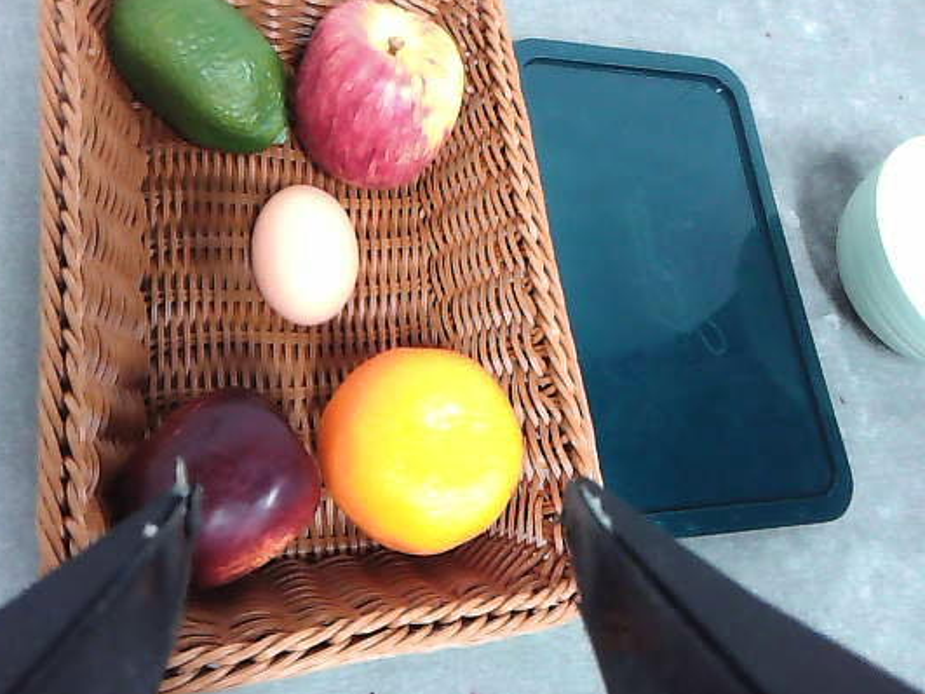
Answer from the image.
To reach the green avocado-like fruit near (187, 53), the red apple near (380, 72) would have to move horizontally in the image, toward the left.
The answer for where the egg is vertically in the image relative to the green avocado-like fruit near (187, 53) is down.
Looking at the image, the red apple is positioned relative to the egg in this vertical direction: up.
